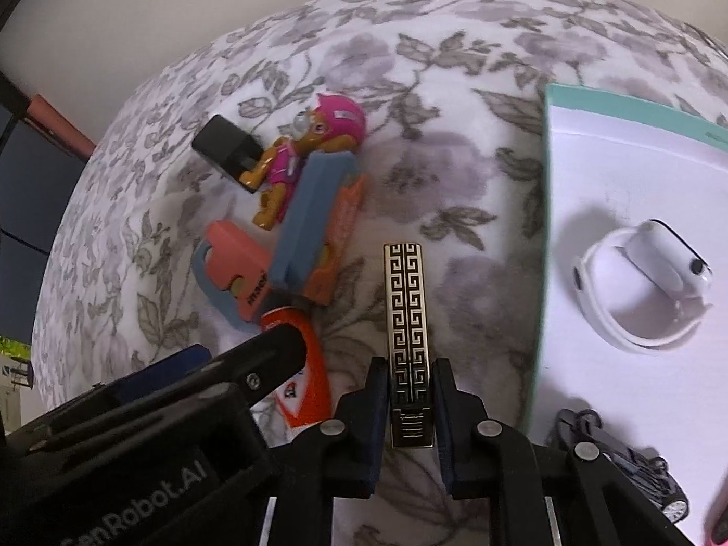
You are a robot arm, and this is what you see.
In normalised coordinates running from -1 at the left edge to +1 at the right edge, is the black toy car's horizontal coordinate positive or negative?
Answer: positive
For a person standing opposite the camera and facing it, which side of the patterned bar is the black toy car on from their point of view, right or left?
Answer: left
